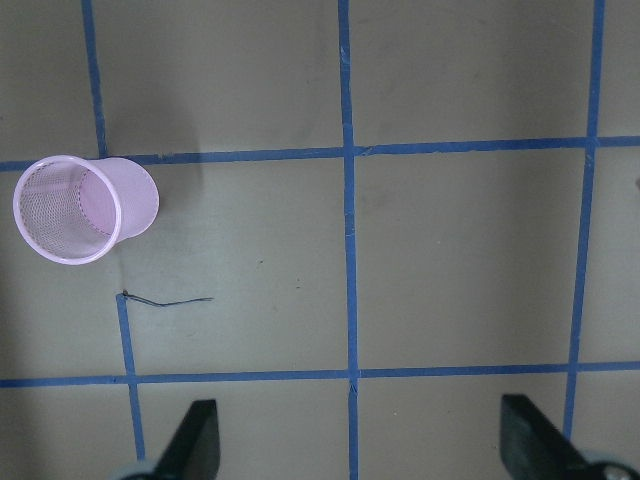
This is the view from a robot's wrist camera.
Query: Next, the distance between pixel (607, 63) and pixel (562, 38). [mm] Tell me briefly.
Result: 50 mm
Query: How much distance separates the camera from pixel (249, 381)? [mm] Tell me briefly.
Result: 517 mm.
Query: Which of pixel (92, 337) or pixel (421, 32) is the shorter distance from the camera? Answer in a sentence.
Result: Pixel (421, 32) is the nearer one.
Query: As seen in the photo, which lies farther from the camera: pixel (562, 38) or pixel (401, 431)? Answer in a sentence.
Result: My answer is pixel (401, 431).
